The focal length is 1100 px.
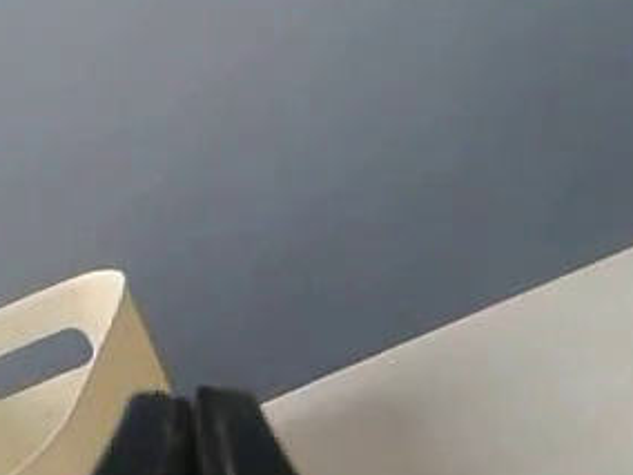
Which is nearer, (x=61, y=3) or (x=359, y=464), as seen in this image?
(x=359, y=464)

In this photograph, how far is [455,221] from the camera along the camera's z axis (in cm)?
97.0

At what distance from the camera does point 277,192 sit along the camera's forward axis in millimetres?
946

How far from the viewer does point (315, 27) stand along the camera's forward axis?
0.91 metres

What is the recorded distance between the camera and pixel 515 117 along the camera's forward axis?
947 mm

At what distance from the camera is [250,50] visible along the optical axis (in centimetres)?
90.6

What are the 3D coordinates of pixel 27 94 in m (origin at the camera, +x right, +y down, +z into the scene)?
(-0.242, -0.120, 0.900)

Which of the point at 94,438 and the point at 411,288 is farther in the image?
the point at 411,288

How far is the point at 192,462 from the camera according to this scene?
0.10 m

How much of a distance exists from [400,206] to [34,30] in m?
0.34

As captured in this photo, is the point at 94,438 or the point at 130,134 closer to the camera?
the point at 94,438

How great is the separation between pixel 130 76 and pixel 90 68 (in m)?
0.03

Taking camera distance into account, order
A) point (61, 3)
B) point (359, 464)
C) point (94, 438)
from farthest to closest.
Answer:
point (61, 3)
point (359, 464)
point (94, 438)

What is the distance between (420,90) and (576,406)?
0.41m

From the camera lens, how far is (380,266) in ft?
3.20

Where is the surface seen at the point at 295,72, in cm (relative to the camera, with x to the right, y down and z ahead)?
(-1.7, -13.8, 91.6)

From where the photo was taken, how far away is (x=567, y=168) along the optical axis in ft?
3.17

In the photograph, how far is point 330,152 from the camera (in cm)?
94.0

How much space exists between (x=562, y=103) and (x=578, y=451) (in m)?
0.46

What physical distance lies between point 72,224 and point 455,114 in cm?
34.1

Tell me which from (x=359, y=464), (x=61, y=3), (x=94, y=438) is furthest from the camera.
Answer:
(x=61, y=3)

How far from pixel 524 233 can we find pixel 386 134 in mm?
151

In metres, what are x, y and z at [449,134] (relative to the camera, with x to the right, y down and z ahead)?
(0.112, -0.087, 0.946)
